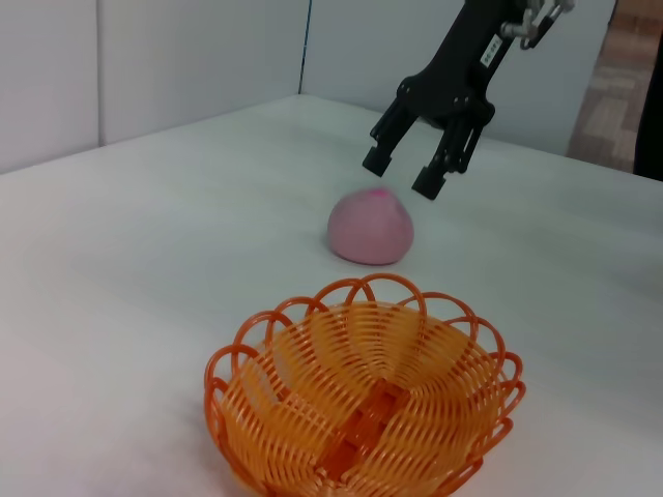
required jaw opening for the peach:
60 millimetres.
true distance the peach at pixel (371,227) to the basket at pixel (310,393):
162 millimetres.
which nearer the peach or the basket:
The basket.
